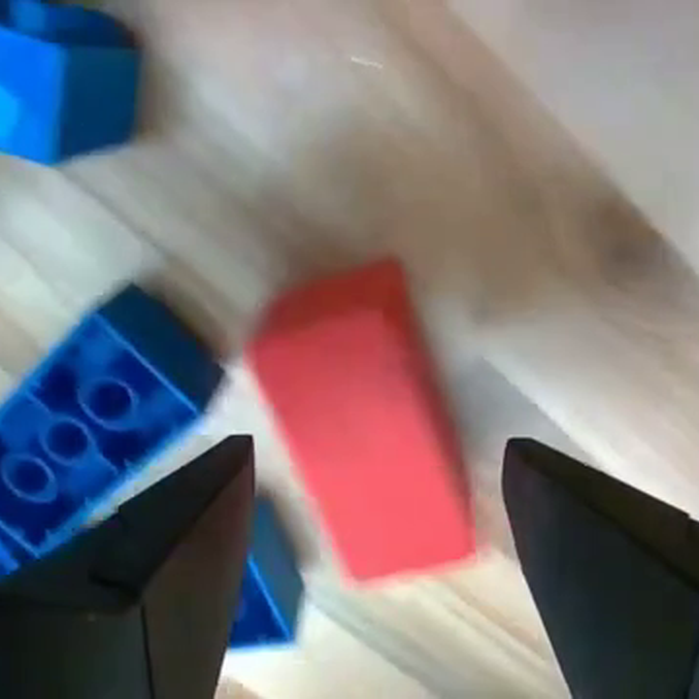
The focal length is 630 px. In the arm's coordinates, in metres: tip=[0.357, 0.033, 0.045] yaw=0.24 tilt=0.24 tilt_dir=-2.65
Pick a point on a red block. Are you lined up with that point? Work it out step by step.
Red block: pixel (366, 420)
Where the gripper would land: (392, 435)
Gap right in the image ≈ -0.004 m
Gap up in the image ≈ 0.003 m
Image right, in the arm's axes = (cos(yaw), sin(yaw)) = (cos(0.24), sin(0.24)) = (0.971, 0.238)
Image up, in the arm's axes = (-sin(yaw), cos(yaw)) = (-0.238, 0.971)
Move = gap right × image right + gap up × image up = -0.004 × (0.971, 0.238) + 0.003 × (-0.238, 0.971) = (-0.005, 0.002) m
Goal = tip + move = (0.357, 0.033) + (-0.005, 0.002) = (0.352, 0.035) m
Distance to move = √((-0.005)² + 0.002²) = 0.005 m
Lined up (within 0.02 m)? 0.005 < 0.02, so yes
